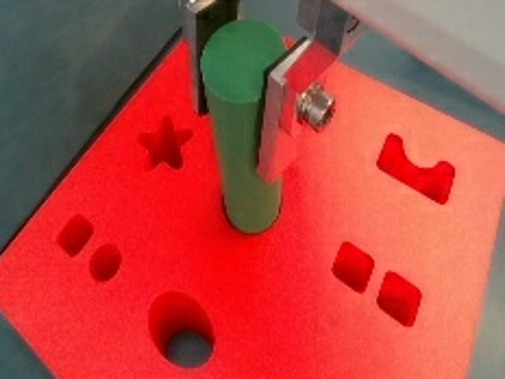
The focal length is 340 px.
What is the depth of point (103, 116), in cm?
29.8
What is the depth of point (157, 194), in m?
0.209
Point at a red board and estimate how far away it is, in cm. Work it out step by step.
Pixel: (355, 316)
Endpoints: (27, 226), (478, 316)
Size in pixels = sqrt((478 - 27)^2 + (316 - 226)^2) = 460 px
Physical size: about 24.8 cm
Depth = focal length * physical size / size in pixels = 340 * 24.8 / 460 = 18.3 cm
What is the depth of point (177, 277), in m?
0.185
